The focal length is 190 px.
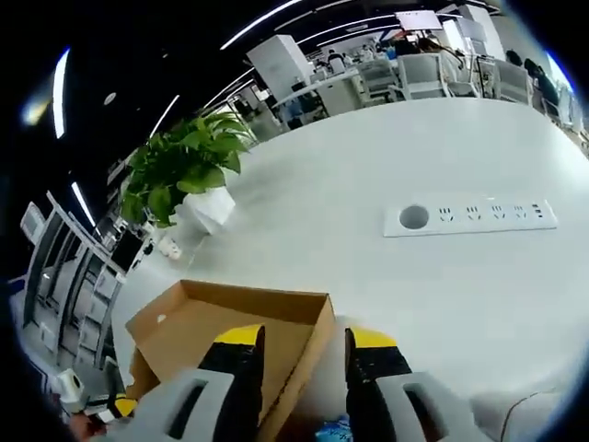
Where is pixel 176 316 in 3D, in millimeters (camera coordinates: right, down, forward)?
(-225, 139, 267)

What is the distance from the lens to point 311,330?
0.631ft

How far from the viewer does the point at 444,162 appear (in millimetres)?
256

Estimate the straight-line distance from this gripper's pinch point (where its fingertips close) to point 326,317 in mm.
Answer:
39

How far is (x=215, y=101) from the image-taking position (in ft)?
13.711

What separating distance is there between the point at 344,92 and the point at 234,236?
109.02 inches

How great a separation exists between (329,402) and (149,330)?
30.6cm

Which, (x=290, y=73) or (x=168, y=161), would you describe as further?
(x=290, y=73)

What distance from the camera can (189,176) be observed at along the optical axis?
0.326m

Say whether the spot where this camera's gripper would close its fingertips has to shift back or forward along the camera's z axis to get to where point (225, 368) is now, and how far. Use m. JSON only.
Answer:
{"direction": "back", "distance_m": 0.070}

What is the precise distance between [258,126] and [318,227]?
17.635 feet

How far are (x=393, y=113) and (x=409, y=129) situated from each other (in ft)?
0.509

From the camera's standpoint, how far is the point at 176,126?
0.998 ft

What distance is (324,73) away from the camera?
306.2 cm

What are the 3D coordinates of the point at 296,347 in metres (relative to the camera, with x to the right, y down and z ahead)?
(-0.008, 0.114, 0.179)

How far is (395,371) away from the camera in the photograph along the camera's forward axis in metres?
0.060

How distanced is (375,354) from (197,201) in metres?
0.456

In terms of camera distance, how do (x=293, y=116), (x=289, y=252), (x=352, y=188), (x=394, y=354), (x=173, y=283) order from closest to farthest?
(x=394, y=354), (x=289, y=252), (x=352, y=188), (x=173, y=283), (x=293, y=116)

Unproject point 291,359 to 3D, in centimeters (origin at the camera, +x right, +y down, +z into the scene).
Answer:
(-1.3, 12.3, 16.9)

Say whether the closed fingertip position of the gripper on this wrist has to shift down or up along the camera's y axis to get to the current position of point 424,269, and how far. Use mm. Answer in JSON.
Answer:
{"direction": "up", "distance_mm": 21}

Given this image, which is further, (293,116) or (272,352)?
(293,116)

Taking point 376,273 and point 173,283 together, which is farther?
point 173,283

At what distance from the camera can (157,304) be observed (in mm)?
258

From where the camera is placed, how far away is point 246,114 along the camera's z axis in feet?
15.223

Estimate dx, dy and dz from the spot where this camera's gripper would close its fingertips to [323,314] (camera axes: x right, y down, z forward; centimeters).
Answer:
(0.5, 1.0, 2.8)

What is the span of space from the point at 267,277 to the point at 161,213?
0.765 ft

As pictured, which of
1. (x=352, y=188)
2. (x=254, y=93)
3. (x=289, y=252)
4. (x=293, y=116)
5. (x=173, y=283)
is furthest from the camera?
(x=254, y=93)
